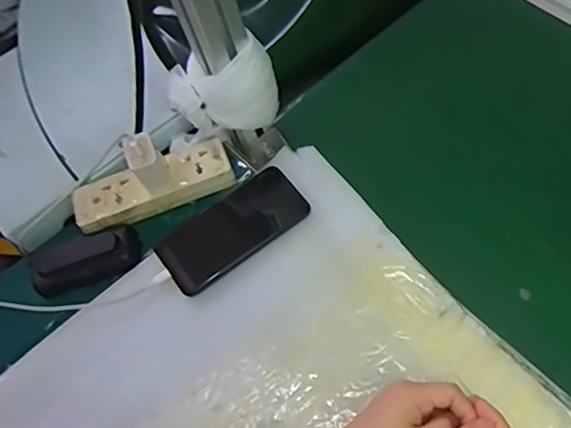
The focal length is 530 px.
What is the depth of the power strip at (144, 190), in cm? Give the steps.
Endpoints: (71, 202), (223, 146)
Actual span ≈ 17.8 cm
Span in the image = √((223 - 71)² + (202 - 146)²) = 162 px
Distance = focal length · actual span / span in the image = 530 · 17.8 / 162 = 58.2 cm
